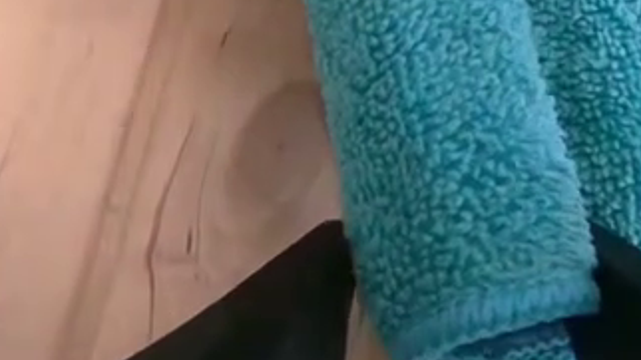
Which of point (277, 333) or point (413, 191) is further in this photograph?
point (413, 191)

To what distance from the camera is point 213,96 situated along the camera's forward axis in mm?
119

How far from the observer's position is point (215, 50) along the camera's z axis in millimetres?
122

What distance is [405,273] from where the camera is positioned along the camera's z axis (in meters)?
0.090

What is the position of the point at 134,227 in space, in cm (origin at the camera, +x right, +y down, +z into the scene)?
(-3.1, 0.8, 11.3)

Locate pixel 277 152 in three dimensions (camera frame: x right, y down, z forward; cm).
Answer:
(-0.7, -0.5, 11.5)

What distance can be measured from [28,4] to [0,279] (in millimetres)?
52

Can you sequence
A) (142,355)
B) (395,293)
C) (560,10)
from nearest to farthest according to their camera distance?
1. (142,355)
2. (395,293)
3. (560,10)

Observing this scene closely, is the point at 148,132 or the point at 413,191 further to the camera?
the point at 148,132

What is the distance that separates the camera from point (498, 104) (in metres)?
0.094

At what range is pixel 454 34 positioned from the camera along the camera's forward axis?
98 millimetres

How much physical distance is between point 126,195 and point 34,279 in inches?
0.76

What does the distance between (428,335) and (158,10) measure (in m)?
0.080

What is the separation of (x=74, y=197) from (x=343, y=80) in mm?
51

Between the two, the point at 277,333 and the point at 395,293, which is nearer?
the point at 277,333

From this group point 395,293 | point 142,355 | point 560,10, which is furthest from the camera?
point 560,10

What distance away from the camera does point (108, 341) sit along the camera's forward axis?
0.354ft

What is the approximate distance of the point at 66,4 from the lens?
0.127 m

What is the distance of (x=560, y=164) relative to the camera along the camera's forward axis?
0.092 m

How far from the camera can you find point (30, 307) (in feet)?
0.362

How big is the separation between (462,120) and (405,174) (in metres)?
0.012

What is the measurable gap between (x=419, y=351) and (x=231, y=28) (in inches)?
2.74

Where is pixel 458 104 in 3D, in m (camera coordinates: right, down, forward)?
(0.021, -0.011, 0.094)
